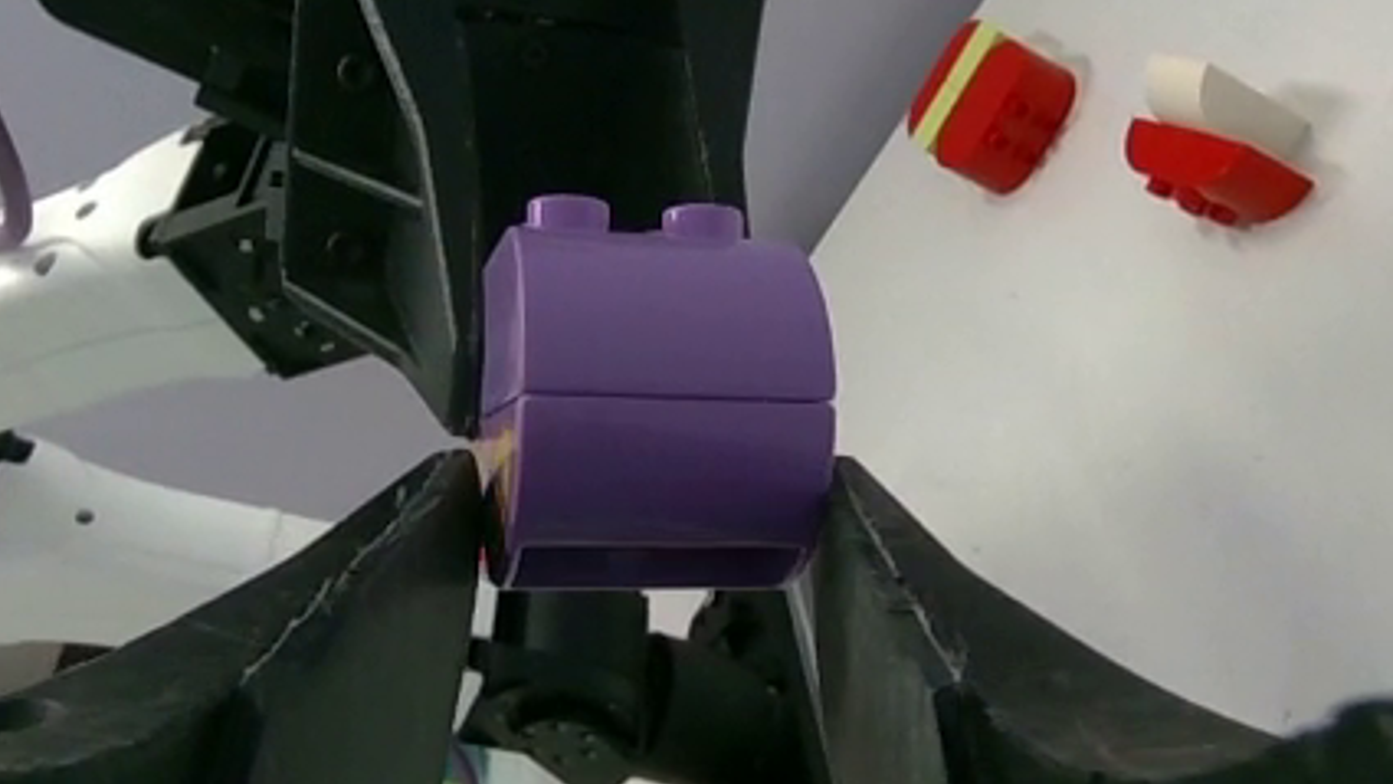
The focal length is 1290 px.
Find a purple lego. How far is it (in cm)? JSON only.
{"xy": [657, 382], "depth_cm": 12.9}
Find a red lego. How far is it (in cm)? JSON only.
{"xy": [1220, 178], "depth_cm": 41.4}
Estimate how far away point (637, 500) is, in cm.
12.9
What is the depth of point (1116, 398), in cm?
46.3
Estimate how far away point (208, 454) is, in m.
0.845
